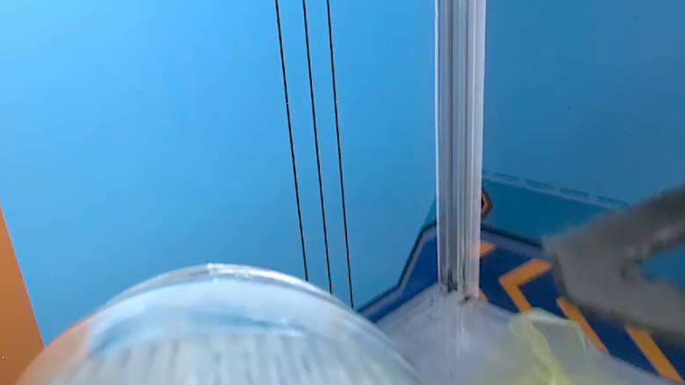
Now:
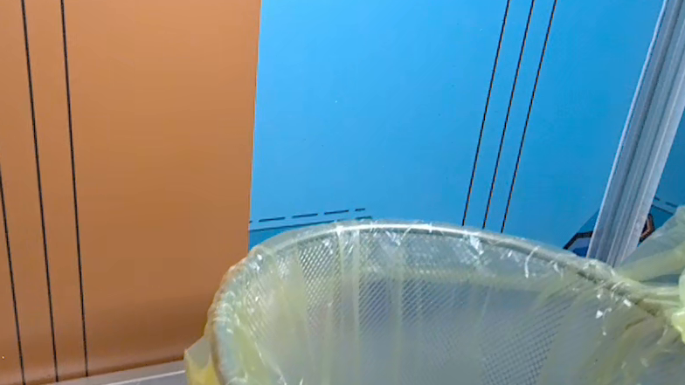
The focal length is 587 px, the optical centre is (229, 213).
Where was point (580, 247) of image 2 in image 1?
[429, 245]
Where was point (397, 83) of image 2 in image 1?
[180, 145]
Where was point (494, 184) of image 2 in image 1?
[325, 211]
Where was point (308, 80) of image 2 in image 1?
[67, 179]
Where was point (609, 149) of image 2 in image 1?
[427, 135]
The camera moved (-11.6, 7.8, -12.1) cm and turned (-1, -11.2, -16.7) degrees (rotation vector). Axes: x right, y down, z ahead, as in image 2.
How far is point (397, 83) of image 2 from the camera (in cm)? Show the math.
Same point in image 1: (180, 145)
Lens distortion: small, but non-square pixels can throw off triangulation
Depth ≈ 70.1 cm
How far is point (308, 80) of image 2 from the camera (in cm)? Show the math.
Same point in image 1: (67, 179)
Lens distortion: small, but non-square pixels can throw off triangulation
Depth ≈ 66.2 cm
